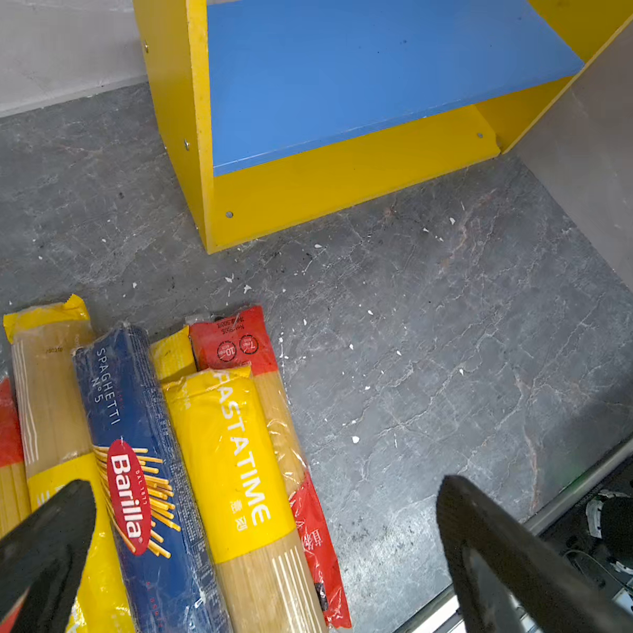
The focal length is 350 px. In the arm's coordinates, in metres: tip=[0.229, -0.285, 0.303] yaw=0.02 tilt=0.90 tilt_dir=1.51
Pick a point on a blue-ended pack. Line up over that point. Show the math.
Blue-ended pack: pixel (174, 596)
Going straight down, the gripper lands at: (234, 482)
Gap right in the image: about -0.041 m
Gap up in the image: about -0.070 m
Image right, in the arm's axes = (cos(yaw), sin(yaw)) = (cos(0.02), sin(0.02)) = (1.000, 0.020)
Image up, in the arm's axes = (-sin(yaw), cos(yaw)) = (-0.020, 1.000)
Move = gap right * image right + gap up * image up = -0.041 * (1.000, 0.020) + (-0.070) * (-0.020, 1.000) = (-0.040, -0.071) m
Goal = tip + move = (0.229, -0.285) + (-0.040, -0.071) = (0.189, -0.356) m
Length of the move = sqrt((-0.040)^2 + (-0.071)^2) = 0.081 m
Lined up already (within 0.02 m)? 0.081 >= 0.02, so no
